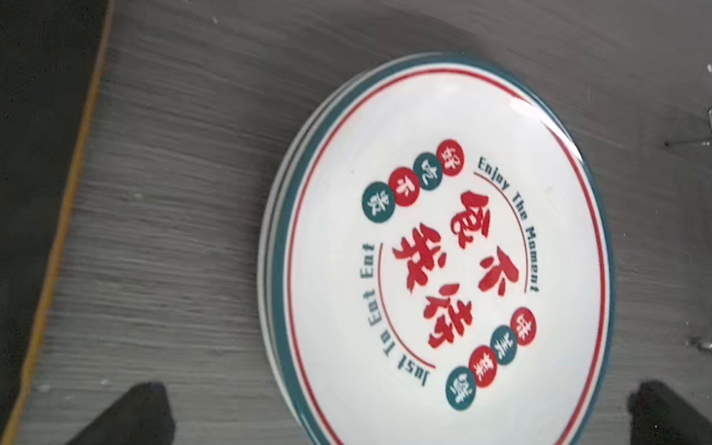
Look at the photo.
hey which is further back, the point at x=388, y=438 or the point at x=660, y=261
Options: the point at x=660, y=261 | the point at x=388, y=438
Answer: the point at x=660, y=261
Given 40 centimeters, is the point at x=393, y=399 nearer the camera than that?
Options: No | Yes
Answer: Yes
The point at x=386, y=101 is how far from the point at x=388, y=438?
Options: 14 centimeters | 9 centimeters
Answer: 14 centimeters
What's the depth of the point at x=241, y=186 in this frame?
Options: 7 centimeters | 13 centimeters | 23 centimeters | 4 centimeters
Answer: 23 centimeters
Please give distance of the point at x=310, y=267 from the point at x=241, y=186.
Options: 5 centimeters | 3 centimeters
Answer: 5 centimeters
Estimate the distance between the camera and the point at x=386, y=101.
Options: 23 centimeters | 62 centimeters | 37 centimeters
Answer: 23 centimeters
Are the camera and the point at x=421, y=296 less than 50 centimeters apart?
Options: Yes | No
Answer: Yes
